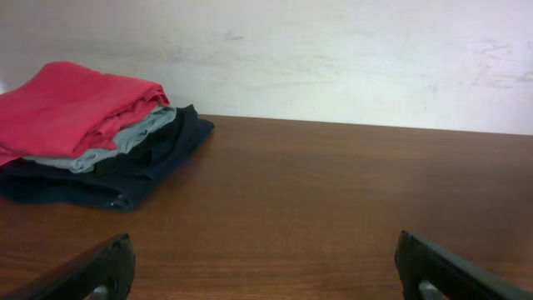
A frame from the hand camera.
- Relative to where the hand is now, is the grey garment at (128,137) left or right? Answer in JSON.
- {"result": "left"}
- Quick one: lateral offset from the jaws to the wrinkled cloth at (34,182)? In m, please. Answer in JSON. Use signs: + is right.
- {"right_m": -0.30}
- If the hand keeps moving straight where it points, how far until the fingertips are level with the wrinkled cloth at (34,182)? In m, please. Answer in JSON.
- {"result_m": 0.22}
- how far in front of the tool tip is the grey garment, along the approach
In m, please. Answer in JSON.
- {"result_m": 0.29}
